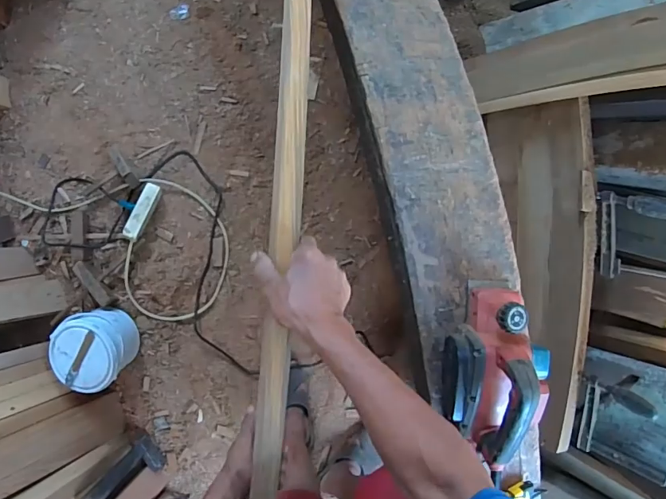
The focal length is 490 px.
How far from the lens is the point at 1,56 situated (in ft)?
4.027

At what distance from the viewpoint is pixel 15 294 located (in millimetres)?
1062

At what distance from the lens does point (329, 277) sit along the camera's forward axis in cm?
54.8

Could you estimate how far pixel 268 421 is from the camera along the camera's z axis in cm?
56.3

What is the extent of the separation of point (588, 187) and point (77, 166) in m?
1.286

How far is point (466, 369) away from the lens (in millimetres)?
649

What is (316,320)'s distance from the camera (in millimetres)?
506

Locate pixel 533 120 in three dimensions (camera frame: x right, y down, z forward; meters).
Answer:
(0.460, -0.291, 1.020)

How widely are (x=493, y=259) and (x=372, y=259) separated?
599mm

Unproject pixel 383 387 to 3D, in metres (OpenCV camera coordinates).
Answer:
(0.052, 0.132, 0.460)

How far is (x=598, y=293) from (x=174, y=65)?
49.14 inches

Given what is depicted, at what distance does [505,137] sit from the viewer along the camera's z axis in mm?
1116

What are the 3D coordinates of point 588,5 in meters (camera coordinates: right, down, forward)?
(0.560, -0.513, 0.844)

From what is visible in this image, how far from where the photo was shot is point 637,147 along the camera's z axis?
85.5 centimetres

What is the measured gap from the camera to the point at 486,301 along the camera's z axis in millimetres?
672
